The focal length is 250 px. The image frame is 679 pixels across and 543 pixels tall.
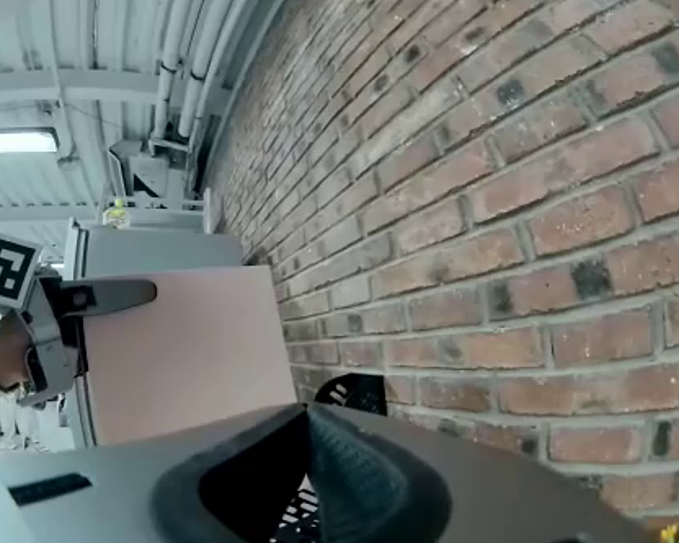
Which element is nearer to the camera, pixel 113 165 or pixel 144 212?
pixel 144 212

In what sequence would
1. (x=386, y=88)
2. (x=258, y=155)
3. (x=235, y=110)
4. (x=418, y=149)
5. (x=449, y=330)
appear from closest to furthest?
(x=449, y=330), (x=418, y=149), (x=386, y=88), (x=258, y=155), (x=235, y=110)

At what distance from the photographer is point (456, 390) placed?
303 mm

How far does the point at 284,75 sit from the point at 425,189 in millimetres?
722

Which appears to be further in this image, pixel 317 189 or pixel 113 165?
pixel 113 165

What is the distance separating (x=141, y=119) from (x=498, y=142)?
2335 millimetres

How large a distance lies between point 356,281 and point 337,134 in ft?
1.06

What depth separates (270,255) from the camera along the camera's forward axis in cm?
76.5

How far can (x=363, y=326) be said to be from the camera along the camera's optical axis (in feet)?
1.46

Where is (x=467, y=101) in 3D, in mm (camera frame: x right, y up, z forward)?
(179, 231, 290)

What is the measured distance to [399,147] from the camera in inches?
15.17

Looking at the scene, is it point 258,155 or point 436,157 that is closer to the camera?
point 436,157

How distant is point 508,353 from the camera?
0.26 m

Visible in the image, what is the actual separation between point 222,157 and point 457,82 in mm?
1444

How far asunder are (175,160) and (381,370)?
212.3 cm

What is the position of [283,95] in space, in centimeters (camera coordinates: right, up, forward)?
(-17.1, 59.0, 71.5)

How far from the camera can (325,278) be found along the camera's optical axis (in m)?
0.54

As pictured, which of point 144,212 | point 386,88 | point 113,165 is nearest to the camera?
point 386,88

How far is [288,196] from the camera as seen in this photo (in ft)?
2.22

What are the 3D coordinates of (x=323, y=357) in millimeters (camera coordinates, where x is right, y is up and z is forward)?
(-33, -195, 535)

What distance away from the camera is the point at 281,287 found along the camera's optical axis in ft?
2.30

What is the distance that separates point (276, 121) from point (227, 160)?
657 millimetres

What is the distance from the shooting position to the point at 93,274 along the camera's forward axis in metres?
0.48
